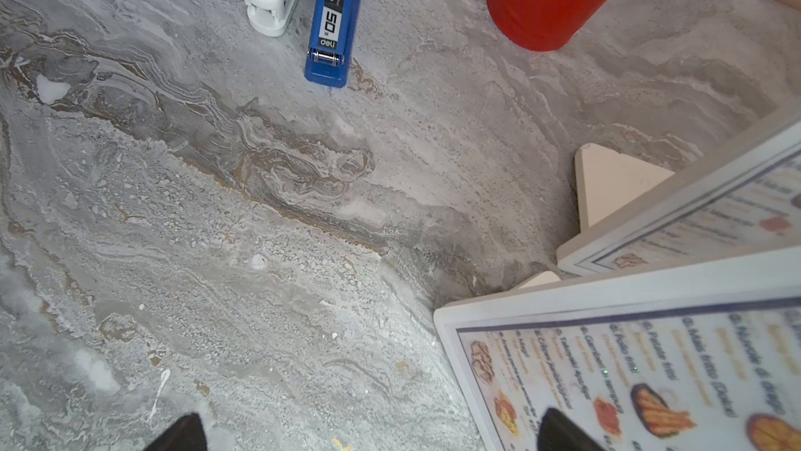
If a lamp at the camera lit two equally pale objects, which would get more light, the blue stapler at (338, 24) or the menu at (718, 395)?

the menu

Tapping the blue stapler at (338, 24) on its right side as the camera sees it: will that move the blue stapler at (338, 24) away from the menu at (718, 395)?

yes

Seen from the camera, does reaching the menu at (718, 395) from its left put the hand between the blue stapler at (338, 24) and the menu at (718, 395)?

yes

